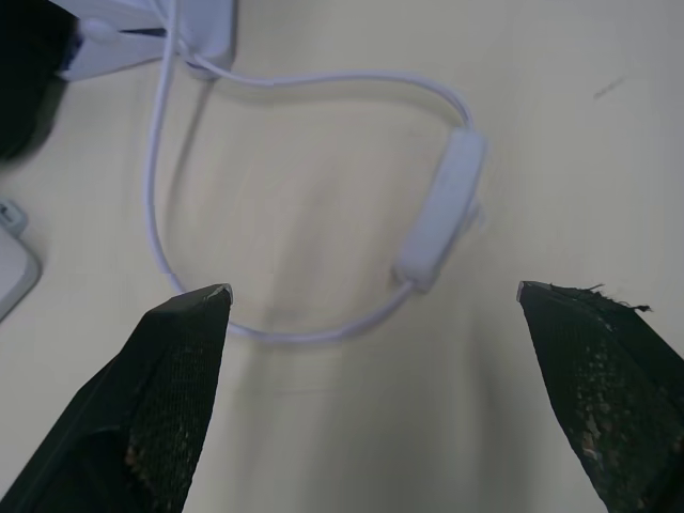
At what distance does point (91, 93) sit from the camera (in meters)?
0.238

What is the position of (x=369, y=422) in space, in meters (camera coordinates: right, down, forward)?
(0.010, 0.058, 0.148)

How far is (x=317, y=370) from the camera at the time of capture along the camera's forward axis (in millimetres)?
158

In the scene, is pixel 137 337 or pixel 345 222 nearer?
pixel 137 337

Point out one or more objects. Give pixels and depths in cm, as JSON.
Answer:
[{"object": "switch", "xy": [440, 223], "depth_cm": 14.7}]

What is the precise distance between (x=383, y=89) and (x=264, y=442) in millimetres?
157

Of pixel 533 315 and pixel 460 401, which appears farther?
pixel 460 401

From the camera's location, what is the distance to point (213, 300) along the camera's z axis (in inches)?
3.62

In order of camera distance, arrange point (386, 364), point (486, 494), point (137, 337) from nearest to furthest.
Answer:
1. point (137, 337)
2. point (486, 494)
3. point (386, 364)

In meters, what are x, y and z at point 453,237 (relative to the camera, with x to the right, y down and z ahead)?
(0.040, -0.007, 0.149)

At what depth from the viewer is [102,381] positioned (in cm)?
6.2

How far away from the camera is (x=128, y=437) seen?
5.7 centimetres

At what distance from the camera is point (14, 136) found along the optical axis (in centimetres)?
21.7

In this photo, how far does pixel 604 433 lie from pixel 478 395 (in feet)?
0.238

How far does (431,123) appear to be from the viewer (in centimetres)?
18.0

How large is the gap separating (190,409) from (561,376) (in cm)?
7.2

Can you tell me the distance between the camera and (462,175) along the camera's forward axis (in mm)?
149

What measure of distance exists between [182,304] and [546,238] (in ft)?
0.424
